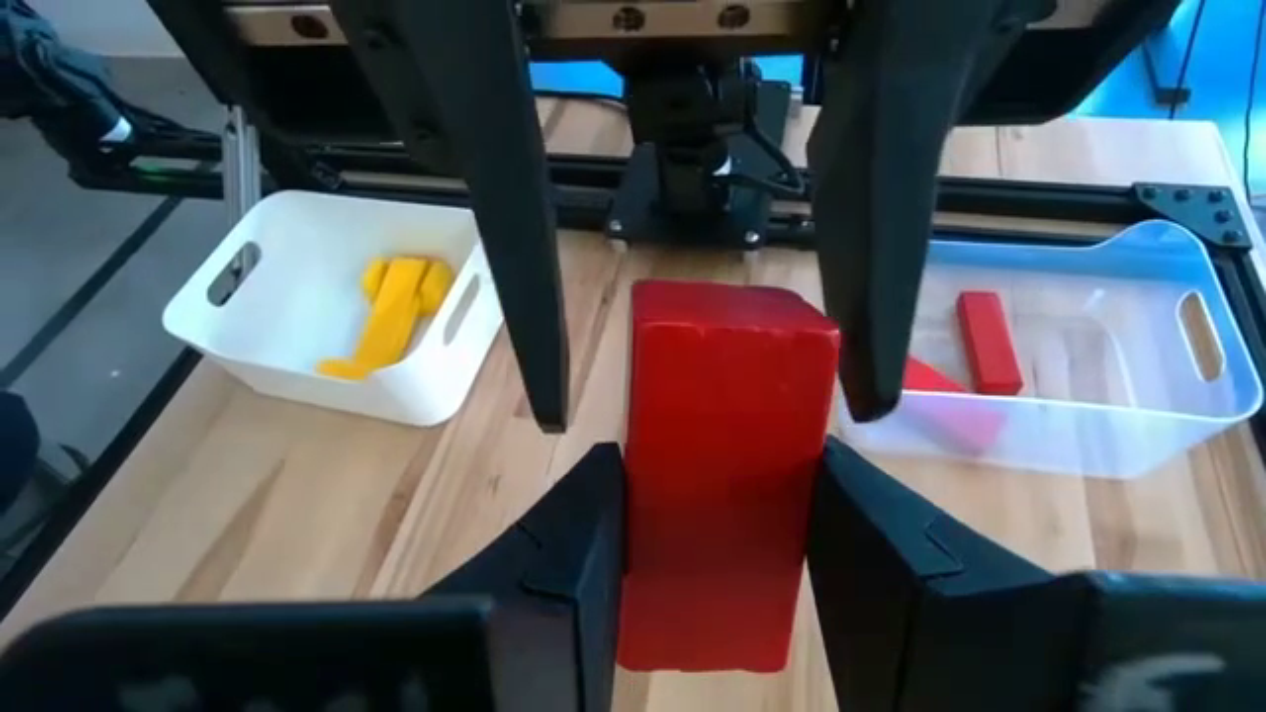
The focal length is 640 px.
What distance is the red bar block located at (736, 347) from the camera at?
0.091 m
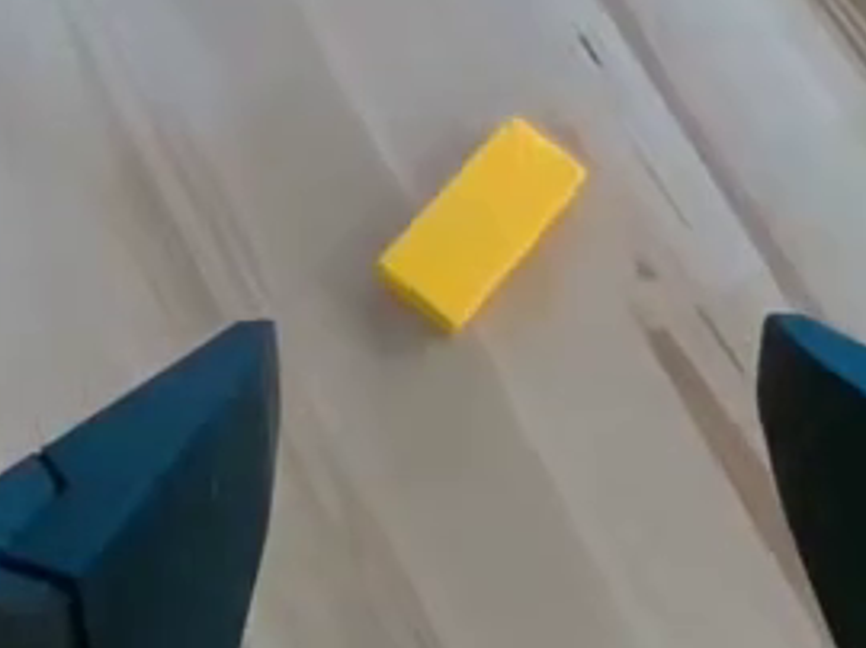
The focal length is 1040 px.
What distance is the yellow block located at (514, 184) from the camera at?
0.302 m
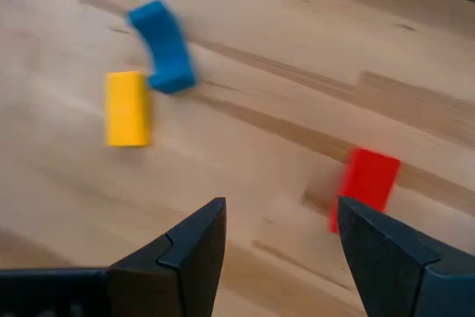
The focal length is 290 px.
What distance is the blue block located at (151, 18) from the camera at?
0.217 m
